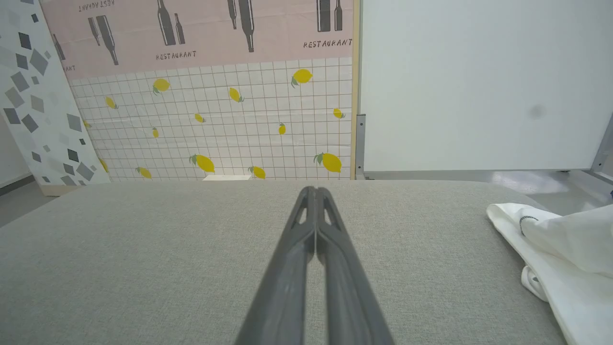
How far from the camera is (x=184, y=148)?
1099 millimetres

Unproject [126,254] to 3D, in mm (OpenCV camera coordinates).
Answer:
(-259, 118, 333)

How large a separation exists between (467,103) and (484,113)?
3.68 inches

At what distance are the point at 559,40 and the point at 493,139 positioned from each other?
1.443ft

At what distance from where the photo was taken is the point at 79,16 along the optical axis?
35.07 inches

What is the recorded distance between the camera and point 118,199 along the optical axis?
50.5 cm

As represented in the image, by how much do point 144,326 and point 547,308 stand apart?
0.41 meters

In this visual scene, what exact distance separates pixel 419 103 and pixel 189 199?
1.00m

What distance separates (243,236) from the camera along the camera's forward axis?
1.153 ft

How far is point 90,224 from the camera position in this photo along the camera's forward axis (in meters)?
0.42

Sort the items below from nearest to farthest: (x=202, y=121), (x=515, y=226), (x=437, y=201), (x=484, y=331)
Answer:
(x=484, y=331)
(x=515, y=226)
(x=437, y=201)
(x=202, y=121)

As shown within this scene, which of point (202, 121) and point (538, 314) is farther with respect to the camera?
point (202, 121)

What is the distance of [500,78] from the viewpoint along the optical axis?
0.96m

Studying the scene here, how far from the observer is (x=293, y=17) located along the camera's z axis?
32.65 inches

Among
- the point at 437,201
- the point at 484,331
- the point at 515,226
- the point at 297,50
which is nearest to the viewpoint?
the point at 484,331

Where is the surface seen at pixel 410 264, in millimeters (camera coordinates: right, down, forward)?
(125, 112, 285)

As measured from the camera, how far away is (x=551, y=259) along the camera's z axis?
0.26 meters

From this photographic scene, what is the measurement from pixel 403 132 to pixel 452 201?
0.75m

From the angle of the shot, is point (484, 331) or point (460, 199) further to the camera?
point (460, 199)

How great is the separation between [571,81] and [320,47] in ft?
3.45

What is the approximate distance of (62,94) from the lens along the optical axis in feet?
3.44

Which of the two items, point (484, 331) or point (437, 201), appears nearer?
point (484, 331)

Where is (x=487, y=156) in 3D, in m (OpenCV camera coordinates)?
(0.854, -0.074, 1.103)
